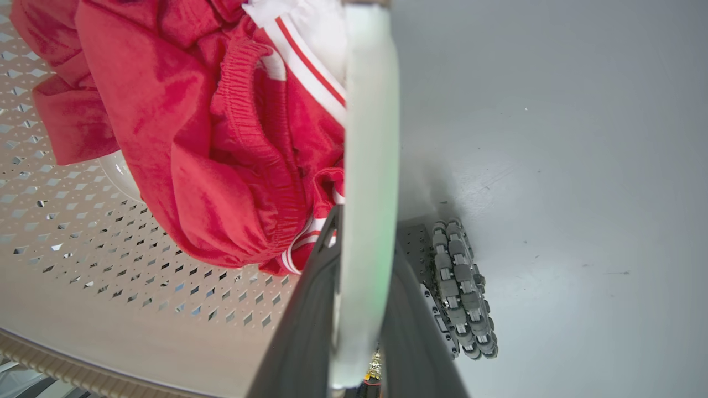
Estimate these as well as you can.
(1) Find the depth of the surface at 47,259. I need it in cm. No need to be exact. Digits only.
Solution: 20
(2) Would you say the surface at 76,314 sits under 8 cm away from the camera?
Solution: no
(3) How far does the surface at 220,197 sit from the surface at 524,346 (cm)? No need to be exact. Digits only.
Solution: 32
